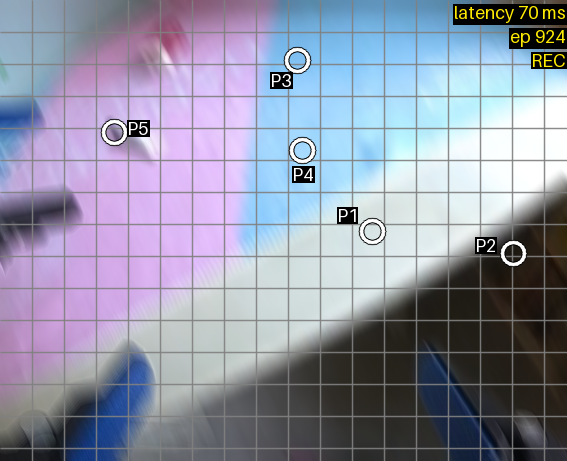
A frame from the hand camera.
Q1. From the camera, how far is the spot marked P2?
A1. About 71.4 cm from the camera.

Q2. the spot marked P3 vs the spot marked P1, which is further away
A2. It's the spot marked P3.

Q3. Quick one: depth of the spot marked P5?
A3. Estimated at 36.1 cm.

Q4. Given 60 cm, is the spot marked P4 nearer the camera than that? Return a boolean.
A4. true

